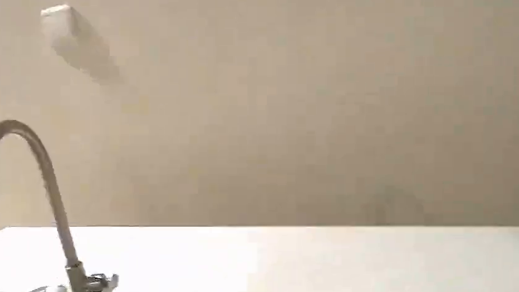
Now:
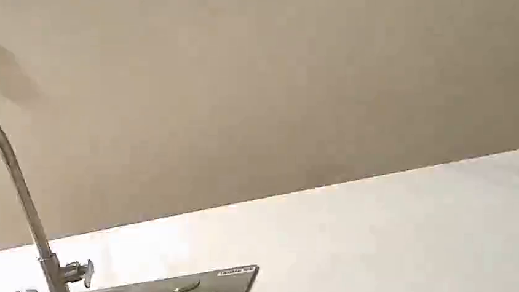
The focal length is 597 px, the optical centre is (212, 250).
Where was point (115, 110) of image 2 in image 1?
[190, 102]
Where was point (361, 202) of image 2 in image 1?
[403, 258]
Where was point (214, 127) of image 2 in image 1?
[285, 134]
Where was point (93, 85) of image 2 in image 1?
[170, 73]
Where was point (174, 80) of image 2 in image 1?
[251, 80]
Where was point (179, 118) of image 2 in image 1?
[252, 120]
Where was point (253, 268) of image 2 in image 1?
out of view
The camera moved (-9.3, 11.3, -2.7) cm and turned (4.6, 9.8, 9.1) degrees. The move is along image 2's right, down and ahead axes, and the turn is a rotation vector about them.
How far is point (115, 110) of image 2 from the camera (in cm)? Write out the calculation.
Match in image 1: (190, 102)
Lens distortion: small
With the camera's turn undone = (190, 102) rotated by (-4.6, -9.8, -9.1) degrees = (68, 162)
Shift in y = 162 - 110 = 52 px
Pixels from centre = 162 - 250 = -88 px
Depth = (focal length * move down - pixels from centre * move ahead) / shift = (597 * 11.3 - (-88) * (-2.7)) / 52 = (6746.1 - 237.6) / 52 = 6508.5 / 52 = 125.2 cm
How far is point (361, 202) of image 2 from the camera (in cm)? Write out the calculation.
Match in image 1: (403, 258)
Lens distortion: small
With the camera's turn undone = (403, 258) rotated by (-4.6, -9.8, -9.1) degrees = (299, 283)
Shift in y = 283 - 202 = 81 px
Pixels from centre = 283 - 250 = 33 px
Depth = (focal length * move down - pixels from centre * move ahead) / shift = (597 * 11.3 - 33 * (-2.7)) / 81 = (6746.1 - (-89.1)) / 81 = 6835.2 / 81 = 84.4 cm
